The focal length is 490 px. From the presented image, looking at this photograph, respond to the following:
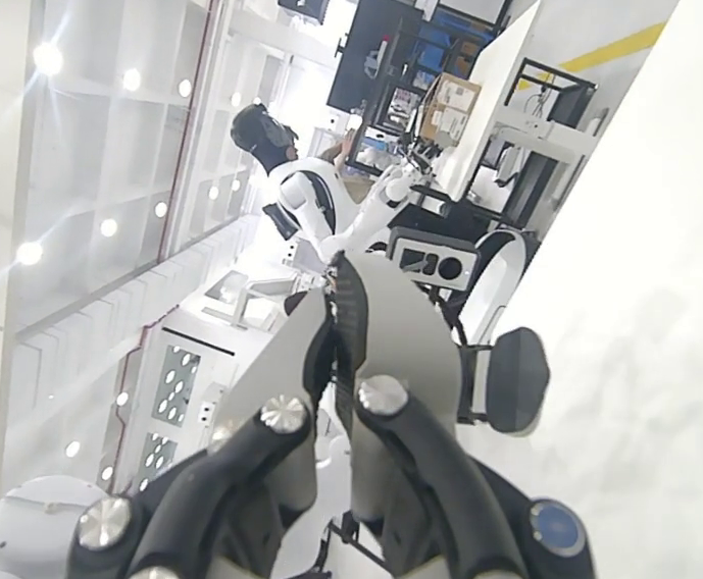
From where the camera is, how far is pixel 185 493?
0.228ft

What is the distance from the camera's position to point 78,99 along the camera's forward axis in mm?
4963

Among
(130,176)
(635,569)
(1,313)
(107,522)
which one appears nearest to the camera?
(107,522)

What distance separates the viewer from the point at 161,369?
6089mm

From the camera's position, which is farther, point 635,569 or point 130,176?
point 130,176

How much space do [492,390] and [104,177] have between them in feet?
19.997

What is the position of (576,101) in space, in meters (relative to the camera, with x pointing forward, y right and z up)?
(1.851, 0.912, 0.755)

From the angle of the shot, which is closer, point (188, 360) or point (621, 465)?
point (621, 465)

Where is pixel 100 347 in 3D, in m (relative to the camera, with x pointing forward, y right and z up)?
(5.725, -3.136, -0.715)

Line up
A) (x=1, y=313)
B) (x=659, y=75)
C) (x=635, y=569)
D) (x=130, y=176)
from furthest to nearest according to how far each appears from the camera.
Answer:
(x=130, y=176) → (x=1, y=313) → (x=659, y=75) → (x=635, y=569)

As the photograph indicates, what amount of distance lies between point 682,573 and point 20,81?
17.800ft

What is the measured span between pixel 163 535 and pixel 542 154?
79.44 inches

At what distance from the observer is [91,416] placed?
6071mm

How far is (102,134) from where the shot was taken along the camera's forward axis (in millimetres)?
5132

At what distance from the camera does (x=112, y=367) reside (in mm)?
6071

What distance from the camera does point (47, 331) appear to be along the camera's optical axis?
17.097ft

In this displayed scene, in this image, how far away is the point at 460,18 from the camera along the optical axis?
3652 mm

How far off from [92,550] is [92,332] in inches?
249.44

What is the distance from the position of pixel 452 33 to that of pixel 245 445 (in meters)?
3.952

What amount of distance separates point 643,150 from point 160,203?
22.151ft

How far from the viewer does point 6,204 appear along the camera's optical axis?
4.402 metres

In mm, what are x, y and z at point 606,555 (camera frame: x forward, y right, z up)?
(304, 170, -175)

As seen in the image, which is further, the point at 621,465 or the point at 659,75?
the point at 659,75
